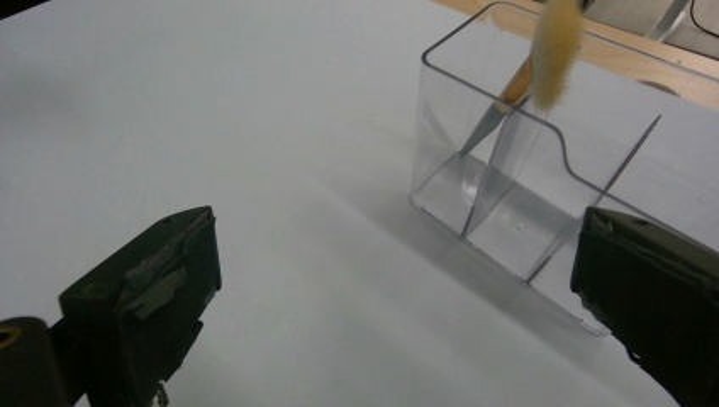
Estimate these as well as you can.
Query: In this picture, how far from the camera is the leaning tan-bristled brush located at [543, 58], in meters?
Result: 0.092 m.
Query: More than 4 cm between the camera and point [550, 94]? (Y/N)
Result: Y.
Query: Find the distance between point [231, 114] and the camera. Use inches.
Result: 11.3 in.
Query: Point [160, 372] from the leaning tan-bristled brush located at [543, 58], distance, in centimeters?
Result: 11.0 cm.
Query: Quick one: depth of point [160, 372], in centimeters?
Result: 6.8 cm.
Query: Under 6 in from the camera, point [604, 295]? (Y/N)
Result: Y.
